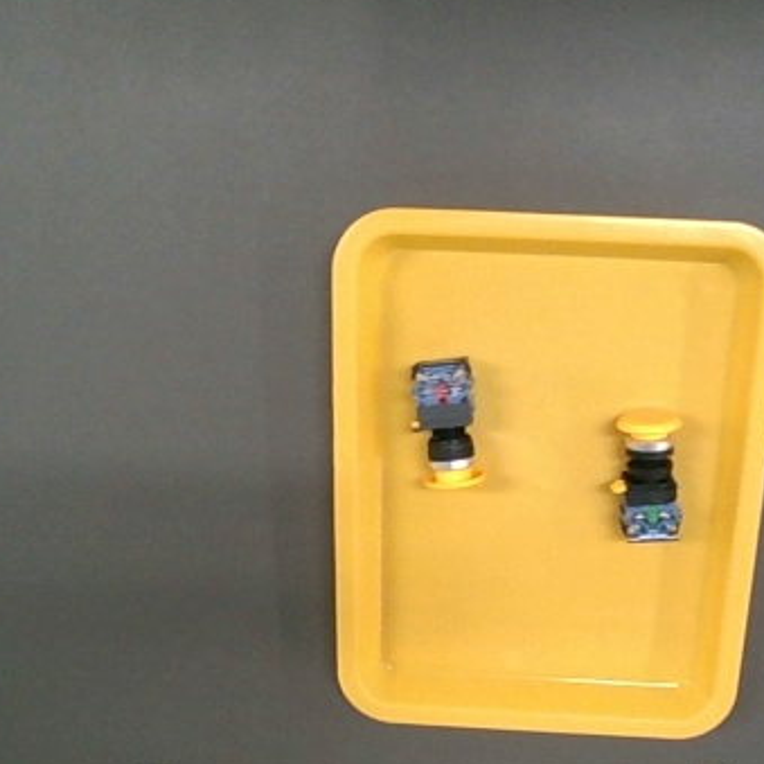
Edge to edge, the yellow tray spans 0.261 m.
